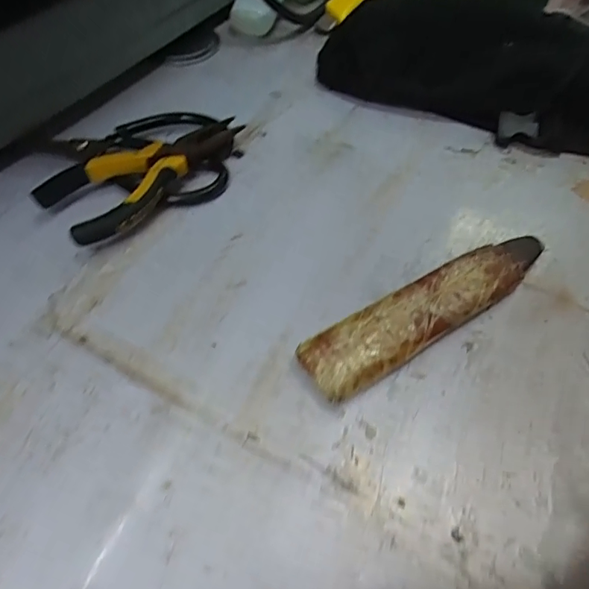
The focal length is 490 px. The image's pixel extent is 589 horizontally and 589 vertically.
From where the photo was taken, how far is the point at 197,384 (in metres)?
0.278

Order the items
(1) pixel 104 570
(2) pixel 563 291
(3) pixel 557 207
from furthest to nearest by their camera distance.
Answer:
(3) pixel 557 207, (2) pixel 563 291, (1) pixel 104 570

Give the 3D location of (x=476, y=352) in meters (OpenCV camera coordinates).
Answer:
(0.111, 0.035, 0.297)

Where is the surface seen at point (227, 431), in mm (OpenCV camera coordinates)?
(-36, 74, 263)

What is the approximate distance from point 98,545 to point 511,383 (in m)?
0.233

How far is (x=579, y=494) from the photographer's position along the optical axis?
0.247 metres

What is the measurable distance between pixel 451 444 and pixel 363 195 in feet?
0.661

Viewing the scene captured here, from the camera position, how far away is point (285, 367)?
11.23 inches

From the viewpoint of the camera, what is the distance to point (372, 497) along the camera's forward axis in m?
0.244

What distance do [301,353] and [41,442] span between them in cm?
14.5

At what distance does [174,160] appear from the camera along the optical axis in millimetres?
357

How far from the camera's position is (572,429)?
0.880 ft

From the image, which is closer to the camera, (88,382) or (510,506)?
(510,506)

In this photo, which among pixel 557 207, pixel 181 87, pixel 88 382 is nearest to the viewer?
pixel 88 382

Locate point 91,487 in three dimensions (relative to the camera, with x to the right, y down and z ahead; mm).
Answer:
(-101, 96, 243)

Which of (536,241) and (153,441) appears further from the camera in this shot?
(536,241)

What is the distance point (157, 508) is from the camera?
0.238 meters

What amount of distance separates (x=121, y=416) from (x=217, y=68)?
1.201 ft

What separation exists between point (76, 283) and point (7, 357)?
61 mm

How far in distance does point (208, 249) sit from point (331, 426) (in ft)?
0.506

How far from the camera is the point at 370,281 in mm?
329

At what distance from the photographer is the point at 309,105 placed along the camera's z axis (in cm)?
45.8

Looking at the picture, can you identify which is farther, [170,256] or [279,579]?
[170,256]
